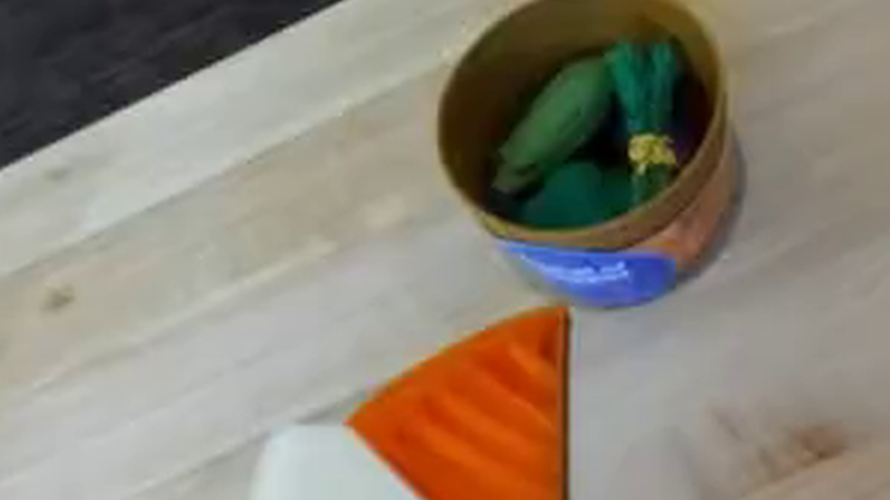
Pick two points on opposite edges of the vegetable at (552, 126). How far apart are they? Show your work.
Actual span ≈ 8.3 cm
Endpoints: (491, 188), (609, 70)
Span in pixels = √((609 − 491)² + (188 − 70)²) = 167 px
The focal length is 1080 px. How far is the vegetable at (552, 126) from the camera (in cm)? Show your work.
Distance from the camera = focal length × actual span / span in pixels = 1080 × 8.3 / 167 = 53.7 cm
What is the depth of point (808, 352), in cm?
52.0
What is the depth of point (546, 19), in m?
0.54
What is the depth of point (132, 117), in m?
0.71
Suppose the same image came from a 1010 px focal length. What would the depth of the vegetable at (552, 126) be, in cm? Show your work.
Distance from the camera = focal length × actual span / span in pixels = 1010 × 8.3 / 167 = 50.2 cm
